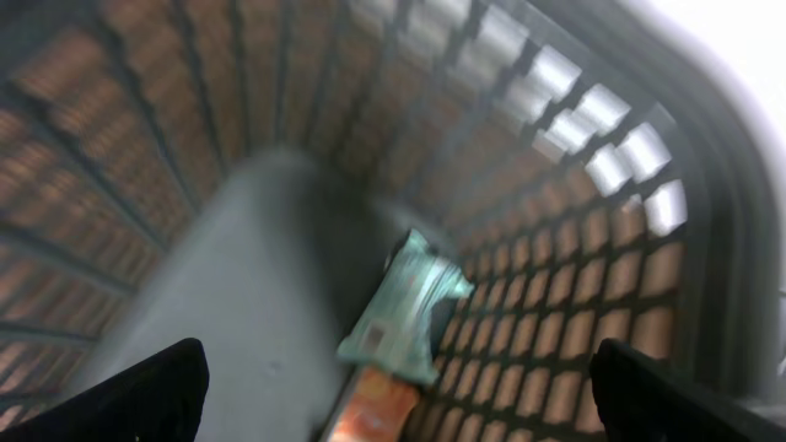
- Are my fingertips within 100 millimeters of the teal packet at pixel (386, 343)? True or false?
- false
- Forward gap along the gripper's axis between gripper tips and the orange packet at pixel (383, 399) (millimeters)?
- around 147 millimeters
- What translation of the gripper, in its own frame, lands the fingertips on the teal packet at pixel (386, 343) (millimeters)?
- 8 millimeters left, then 160 millimeters down, then 178 millimeters forward
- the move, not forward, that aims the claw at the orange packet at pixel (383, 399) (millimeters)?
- 9 millimeters left, then 189 millimeters down
